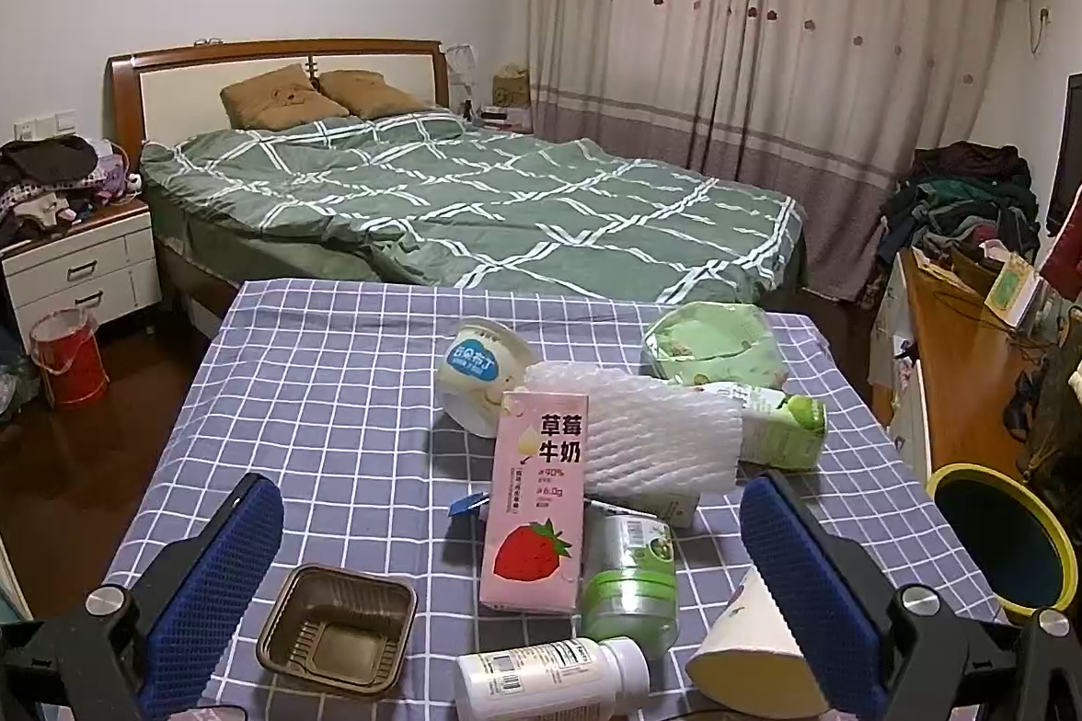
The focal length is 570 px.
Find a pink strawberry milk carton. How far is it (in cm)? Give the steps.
Position in the image: (535, 500)
Edge pixels: (489, 496), (584, 505)
Size in the image = √((584 - 489)² + (505 - 496)²) = 95 px
Real size ≈ 5.1 cm
Depth = focal length · real size / size in the image = 570 · 5.1 / 95 = 30.6 cm
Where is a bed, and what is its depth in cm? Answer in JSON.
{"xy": [474, 209], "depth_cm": 152.1}
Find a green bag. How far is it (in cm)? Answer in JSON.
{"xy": [713, 347], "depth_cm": 53.1}
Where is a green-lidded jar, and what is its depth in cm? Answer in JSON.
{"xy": [630, 590], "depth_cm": 25.8}
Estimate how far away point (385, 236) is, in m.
1.29
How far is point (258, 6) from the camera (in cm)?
208.2
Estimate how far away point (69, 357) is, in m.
1.38
